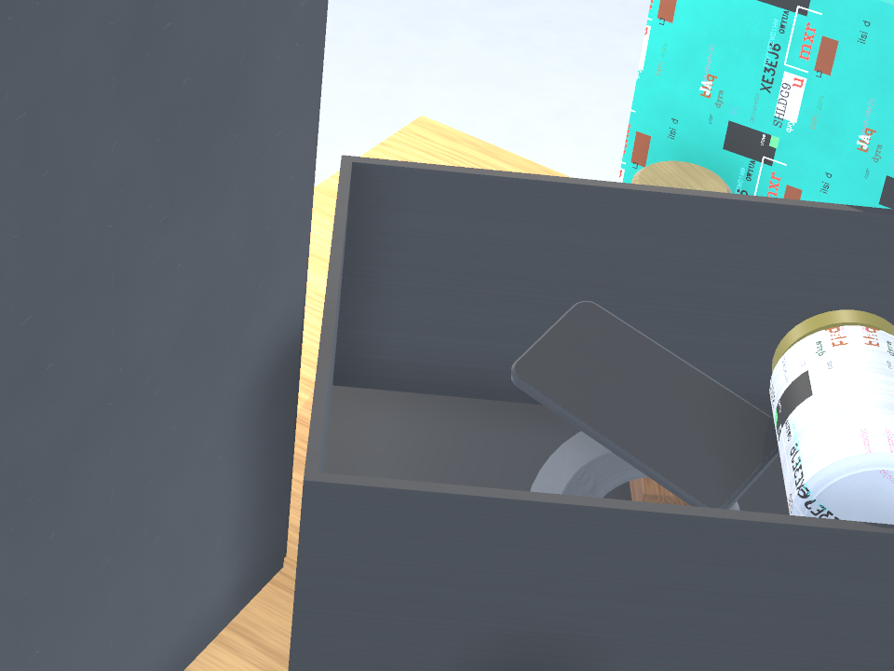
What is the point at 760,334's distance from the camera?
1242mm

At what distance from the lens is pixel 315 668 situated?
39.70 inches

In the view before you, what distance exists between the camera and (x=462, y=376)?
4.150 ft

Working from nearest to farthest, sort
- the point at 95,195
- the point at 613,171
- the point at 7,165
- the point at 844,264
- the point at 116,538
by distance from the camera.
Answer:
the point at 7,165
the point at 95,195
the point at 116,538
the point at 844,264
the point at 613,171

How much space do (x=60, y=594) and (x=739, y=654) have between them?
339mm

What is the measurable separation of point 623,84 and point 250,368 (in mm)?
2705

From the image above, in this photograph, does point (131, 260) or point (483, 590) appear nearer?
point (131, 260)

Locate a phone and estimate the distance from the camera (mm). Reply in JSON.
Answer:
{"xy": [648, 406], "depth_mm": 1091}

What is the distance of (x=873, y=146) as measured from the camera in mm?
1258

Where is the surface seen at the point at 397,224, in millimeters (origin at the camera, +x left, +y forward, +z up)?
(30, 1199, 67)

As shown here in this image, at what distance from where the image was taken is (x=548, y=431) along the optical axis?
125.5 cm

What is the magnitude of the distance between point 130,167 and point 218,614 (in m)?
0.335

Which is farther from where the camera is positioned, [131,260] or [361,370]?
[361,370]

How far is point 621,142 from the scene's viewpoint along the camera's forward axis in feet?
11.334

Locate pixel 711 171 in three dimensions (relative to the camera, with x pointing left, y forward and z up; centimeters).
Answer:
(-17.7, 132.5, 11.0)

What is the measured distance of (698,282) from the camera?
48.03 inches

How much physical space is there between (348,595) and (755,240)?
0.373 metres

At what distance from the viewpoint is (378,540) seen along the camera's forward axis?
95.7cm
